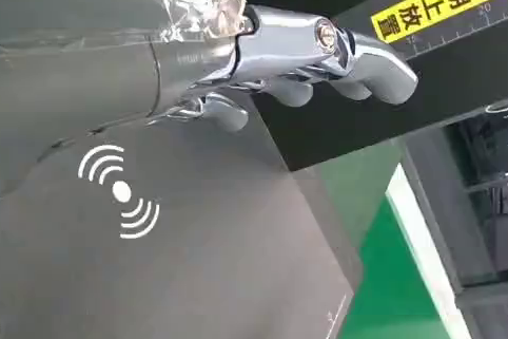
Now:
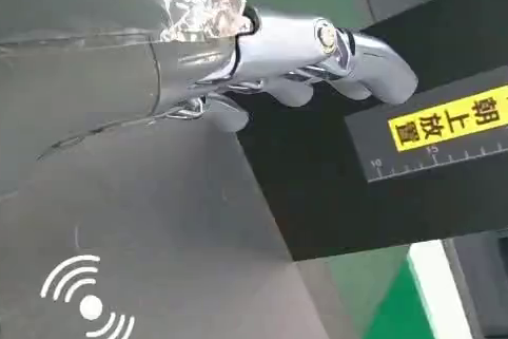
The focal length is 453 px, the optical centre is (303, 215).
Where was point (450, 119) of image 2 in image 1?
[427, 7]
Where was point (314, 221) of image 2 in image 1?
[308, 128]
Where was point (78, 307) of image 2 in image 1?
[111, 190]
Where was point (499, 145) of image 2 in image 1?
[471, 26]
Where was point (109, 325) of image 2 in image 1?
[139, 209]
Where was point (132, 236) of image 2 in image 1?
[148, 132]
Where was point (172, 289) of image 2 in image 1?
[188, 185]
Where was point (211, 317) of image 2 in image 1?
[224, 213]
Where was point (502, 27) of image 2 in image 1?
out of view
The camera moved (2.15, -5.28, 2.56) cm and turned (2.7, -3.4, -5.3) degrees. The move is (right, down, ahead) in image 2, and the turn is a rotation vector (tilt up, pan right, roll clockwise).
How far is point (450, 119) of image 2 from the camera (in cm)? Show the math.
Match in image 1: (427, 7)
Lens distortion: small
With the camera's turn undone = (427, 7) rotated by (-2.7, 3.4, 5.3) degrees = (471, 42)
Shift in y = 42 − 119 = -77 px
Pixels from centre = 42 − 215 = -173 px
Depth = (focal length × move down − pixels from centre × move ahead) / shift = (453 × (-5.28) − (-173) × 2.56) / (-77) = (-2391.84 − (-442.88)) / (-77) = -1948.96 / (-77) = 25.3 cm
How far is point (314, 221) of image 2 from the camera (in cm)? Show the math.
Match in image 1: (308, 128)
Lens distortion: small
With the camera's turn undone = (308, 128) rotated by (-2.7, 3.4, 5.3) degrees = (342, 152)
Shift in y = 152 − 221 = -69 px
Pixels from centre = 152 − 215 = -63 px
Depth = (focal length × move down − pixels from centre × move ahead) / shift = (453 × (-5.28) − (-63) × 2.56) / (-69) = (-2391.84 − (-161.28)) / (-69) = -2230.56 / (-69) = 32.3 cm
